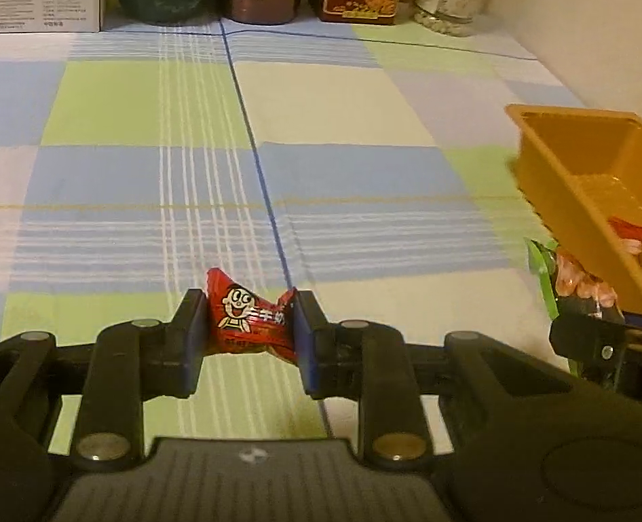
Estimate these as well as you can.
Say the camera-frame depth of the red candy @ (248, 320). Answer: 14.5 cm
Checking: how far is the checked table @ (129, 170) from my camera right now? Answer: 35.7 cm
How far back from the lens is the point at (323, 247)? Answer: 34.8 cm
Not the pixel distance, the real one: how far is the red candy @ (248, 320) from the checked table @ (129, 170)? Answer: 25.9 cm
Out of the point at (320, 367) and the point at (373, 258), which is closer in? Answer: the point at (320, 367)
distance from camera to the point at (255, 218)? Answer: 35.3 cm
